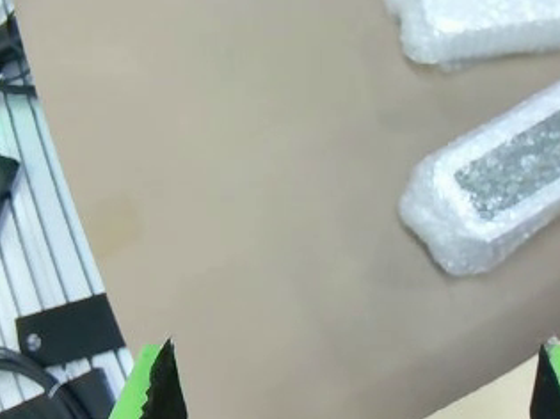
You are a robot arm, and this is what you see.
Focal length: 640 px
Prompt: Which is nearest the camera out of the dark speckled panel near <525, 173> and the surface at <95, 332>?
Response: The dark speckled panel near <525, 173>

